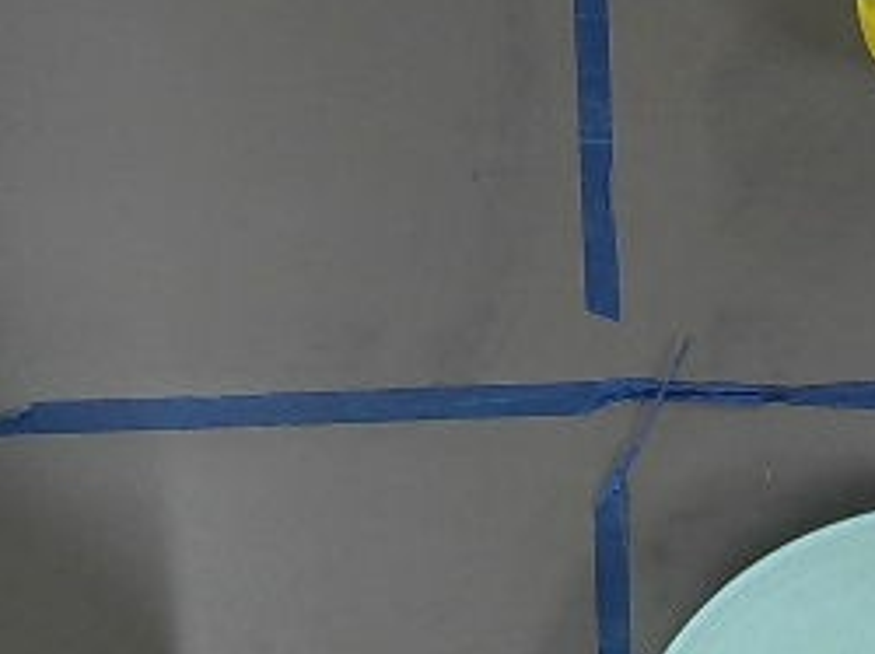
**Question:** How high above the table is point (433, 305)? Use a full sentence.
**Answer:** Point (433, 305) is 0 inches above the table.

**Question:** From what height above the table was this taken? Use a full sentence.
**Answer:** The camera is 19 inches above the table.

